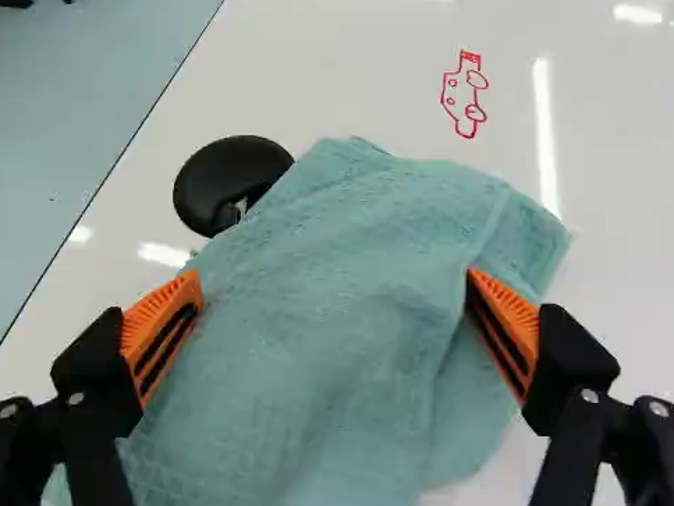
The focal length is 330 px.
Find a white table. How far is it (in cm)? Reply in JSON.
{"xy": [357, 52], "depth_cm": 31.0}
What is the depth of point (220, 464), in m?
0.124
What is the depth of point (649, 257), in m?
0.209
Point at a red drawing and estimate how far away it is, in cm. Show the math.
Position in the image: (467, 95)
Edges: (440, 94), (478, 95)
Size in the image = √((478 - 440)² + (95 - 94)²) = 38 px
Real size ≈ 3.2 cm
Distance from the camera = focal length · real size / size in the image = 330 · 3.2 / 38 = 27.8 cm
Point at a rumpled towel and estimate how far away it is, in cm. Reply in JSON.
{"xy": [337, 346], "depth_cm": 14.0}
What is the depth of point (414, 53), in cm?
31.0
